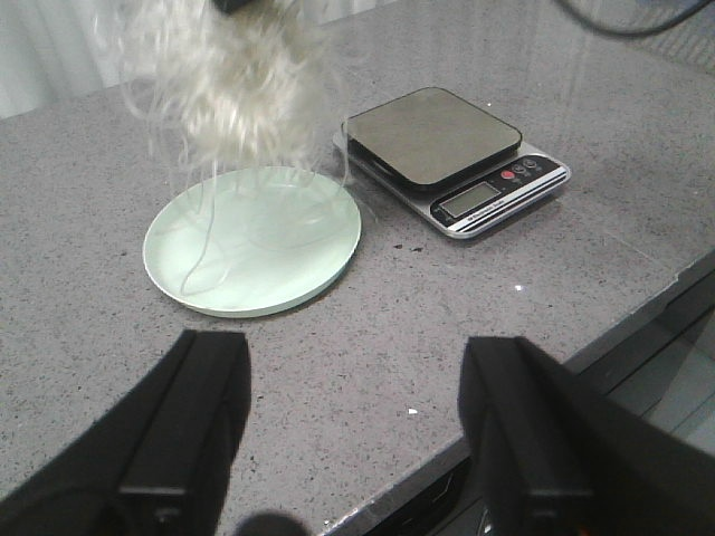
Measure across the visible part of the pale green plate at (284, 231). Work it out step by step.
Actual size ≈ 17.9 cm
Opposite edges: (144, 242), (358, 242)
Apparent size = 358 - 144 = 214 px
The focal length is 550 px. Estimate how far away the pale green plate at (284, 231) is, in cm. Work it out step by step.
Distance from the camera = focal length * actual size / apparent size = 550 * 17.9 / 214 = 46.0 cm
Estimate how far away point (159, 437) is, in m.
0.081
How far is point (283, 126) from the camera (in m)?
0.358
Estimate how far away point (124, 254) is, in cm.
48.3
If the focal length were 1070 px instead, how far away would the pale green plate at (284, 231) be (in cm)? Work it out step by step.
Distance from the camera = focal length * actual size / apparent size = 1070 * 17.9 / 214 = 89.5 cm
